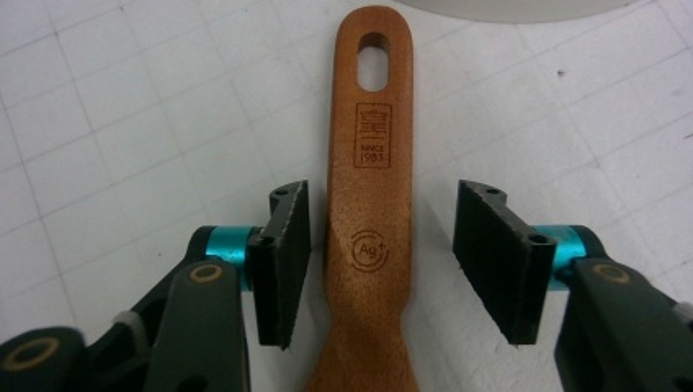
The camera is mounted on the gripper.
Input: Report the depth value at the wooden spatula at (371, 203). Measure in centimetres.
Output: 10 centimetres
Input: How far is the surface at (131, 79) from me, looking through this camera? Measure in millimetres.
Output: 116 millimetres
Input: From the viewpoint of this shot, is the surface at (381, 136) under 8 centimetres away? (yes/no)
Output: no
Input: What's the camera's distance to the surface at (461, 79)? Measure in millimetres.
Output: 114 millimetres
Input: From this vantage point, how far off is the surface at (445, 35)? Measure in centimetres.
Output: 12 centimetres
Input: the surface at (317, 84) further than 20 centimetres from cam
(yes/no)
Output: no
